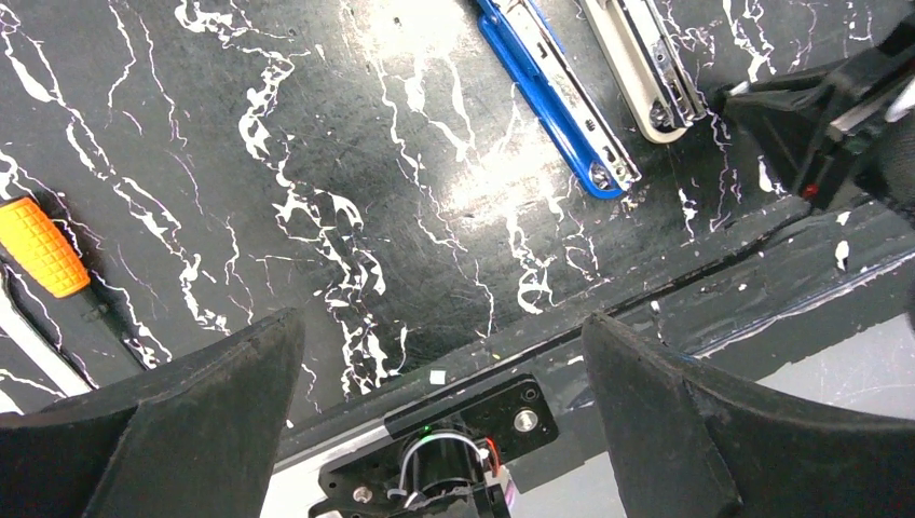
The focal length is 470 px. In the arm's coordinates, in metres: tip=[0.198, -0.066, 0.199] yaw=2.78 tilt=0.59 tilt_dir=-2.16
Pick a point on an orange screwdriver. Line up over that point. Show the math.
Orange screwdriver: at (36, 245)
Going straight down, the gripper lands at: (405, 210)
Error right in the picture ≈ -0.225 m
Error up in the picture ≈ -0.012 m
Picture right, in the arm's axes = (cos(yaw), sin(yaw)) = (cos(2.78), sin(2.78)) = (-0.935, 0.354)
Picture up, in the arm's axes = (-sin(yaw), cos(yaw)) = (-0.354, -0.935)
Move = error right × picture right + error up × picture up = -0.225 × (-0.935, 0.354) + (-0.012) × (-0.354, -0.935) = (0.215, -0.068) m
New position = tip + move = (0.198, -0.066) + (0.215, -0.068) = (0.413, -0.134) m
Distance to move = √(0.215² + (-0.068)²) = 0.225 m
Lined up before the move (within 0.02 m)? 0.225 ≥ 0.02, so no
